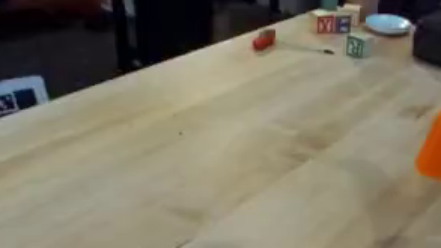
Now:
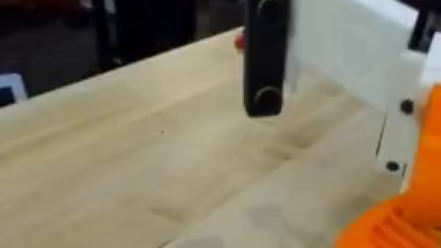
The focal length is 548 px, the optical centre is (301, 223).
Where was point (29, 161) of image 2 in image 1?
[51, 162]
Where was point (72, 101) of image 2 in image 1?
[93, 103]
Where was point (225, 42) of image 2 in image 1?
[242, 45]
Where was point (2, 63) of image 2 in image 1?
[24, 66]
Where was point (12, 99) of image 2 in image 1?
[34, 101]
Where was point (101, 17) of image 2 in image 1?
[121, 20]
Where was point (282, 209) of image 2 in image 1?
[299, 210]
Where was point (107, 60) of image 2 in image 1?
[127, 63]
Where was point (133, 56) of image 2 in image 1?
[152, 58]
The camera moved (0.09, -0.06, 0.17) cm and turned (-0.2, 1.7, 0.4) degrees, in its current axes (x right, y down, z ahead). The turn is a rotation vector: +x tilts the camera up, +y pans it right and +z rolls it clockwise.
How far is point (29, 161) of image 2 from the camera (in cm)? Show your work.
In image 1: (51, 162)
Lens distortion: small
Without the rotation = (51, 162) rotated by (0.2, -1.7, -0.4) degrees = (31, 161)
Parallax in x = 31 - 29 = 2 px, too small to triangulate
Depth ≈ 53.1 cm
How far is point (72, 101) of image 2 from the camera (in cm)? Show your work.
In image 1: (93, 103)
Lens distortion: small
Without the rotation = (93, 103) rotated by (0.2, -1.7, -0.4) degrees = (73, 101)
Parallax in x = 73 - 72 = 1 px, too small to triangulate
Depth ≈ 64.4 cm
